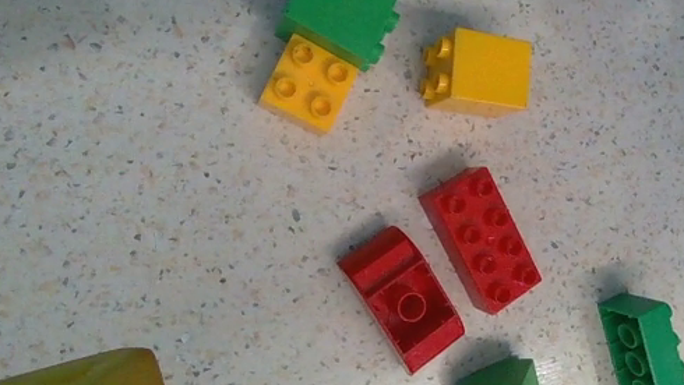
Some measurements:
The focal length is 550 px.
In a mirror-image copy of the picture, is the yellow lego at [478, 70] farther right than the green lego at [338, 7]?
No

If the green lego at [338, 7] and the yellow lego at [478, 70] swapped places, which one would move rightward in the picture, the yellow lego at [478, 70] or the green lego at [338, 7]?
The green lego

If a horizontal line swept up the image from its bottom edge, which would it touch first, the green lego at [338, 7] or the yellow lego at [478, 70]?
The yellow lego

